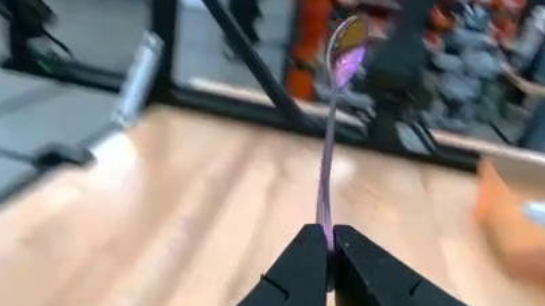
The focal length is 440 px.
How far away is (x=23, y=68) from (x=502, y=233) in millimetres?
752

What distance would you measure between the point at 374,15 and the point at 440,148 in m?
1.76

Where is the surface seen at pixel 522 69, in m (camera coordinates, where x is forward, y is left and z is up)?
(2.120, -1.236, 0.412)

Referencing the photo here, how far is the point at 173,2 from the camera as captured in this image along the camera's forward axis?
644 millimetres

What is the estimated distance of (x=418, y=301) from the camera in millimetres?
65

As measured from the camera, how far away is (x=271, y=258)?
1.299 feet

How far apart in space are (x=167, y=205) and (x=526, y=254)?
35.8 centimetres

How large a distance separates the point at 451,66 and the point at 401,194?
1705 mm

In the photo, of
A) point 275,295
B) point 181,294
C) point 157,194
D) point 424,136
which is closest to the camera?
point 275,295

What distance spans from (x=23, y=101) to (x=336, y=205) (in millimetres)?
2693

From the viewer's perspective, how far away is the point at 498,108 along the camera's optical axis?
256.4cm

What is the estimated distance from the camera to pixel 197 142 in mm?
606

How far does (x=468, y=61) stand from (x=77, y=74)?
1.82 m

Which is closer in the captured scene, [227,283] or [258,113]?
[227,283]

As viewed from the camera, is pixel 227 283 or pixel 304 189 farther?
pixel 304 189

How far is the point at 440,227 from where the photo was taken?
49.8 cm

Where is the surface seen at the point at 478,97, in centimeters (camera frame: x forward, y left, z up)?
(210.0, -100.4, 26.9)

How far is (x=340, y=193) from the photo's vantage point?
536 millimetres

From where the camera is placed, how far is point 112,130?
1.955ft

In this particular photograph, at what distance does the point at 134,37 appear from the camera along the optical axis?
3951mm

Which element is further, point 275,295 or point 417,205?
point 417,205

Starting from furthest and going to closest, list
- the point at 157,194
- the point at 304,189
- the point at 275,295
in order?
the point at 304,189 > the point at 157,194 > the point at 275,295

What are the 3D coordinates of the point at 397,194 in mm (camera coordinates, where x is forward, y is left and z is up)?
(557, -161, -54)
